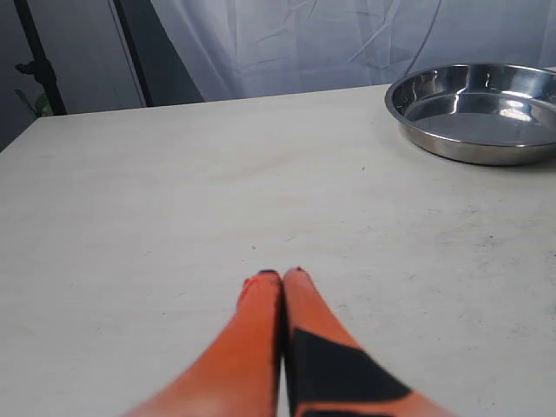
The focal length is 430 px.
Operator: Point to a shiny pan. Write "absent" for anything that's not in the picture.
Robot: (482, 110)
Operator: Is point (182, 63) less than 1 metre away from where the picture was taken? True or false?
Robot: True
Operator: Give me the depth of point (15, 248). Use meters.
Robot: Its depth is about 0.433 metres.
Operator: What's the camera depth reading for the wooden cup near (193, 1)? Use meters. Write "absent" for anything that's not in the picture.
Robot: absent
